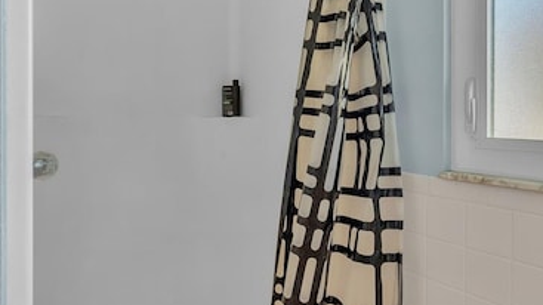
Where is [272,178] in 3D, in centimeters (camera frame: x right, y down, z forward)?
(1, 9, 174)

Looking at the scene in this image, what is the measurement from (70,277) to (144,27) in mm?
894

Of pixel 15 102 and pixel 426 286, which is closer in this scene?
pixel 15 102

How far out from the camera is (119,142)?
1685 millimetres

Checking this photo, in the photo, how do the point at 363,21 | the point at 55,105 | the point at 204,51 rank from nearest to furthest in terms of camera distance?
the point at 363,21
the point at 55,105
the point at 204,51

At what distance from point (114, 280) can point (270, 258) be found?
21.6 inches

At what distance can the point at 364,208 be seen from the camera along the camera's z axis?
3.54ft

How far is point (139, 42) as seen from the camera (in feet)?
5.62

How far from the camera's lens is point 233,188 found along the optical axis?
1.89 metres

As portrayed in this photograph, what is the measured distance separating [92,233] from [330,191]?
0.92 m

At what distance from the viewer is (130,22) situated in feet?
5.55

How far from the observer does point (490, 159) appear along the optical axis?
3.19ft

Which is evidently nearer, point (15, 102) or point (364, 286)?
point (15, 102)

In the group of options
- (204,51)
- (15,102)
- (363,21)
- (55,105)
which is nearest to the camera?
(15,102)

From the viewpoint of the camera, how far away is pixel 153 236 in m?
1.79

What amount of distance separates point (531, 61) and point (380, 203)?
46cm

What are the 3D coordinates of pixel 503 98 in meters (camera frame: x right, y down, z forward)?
(0.52, -0.12, 0.97)

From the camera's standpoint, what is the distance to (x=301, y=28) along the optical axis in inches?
61.1

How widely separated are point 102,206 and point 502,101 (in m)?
1.32

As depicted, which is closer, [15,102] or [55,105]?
[15,102]

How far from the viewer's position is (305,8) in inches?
59.8

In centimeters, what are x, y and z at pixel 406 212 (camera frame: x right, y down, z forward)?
(34, 15, 115)

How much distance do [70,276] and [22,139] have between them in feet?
4.51
